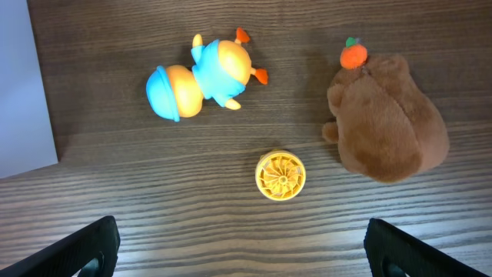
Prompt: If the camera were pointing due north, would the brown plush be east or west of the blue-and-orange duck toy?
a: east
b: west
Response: a: east

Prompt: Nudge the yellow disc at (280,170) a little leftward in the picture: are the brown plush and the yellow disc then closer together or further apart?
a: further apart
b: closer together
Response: a: further apart

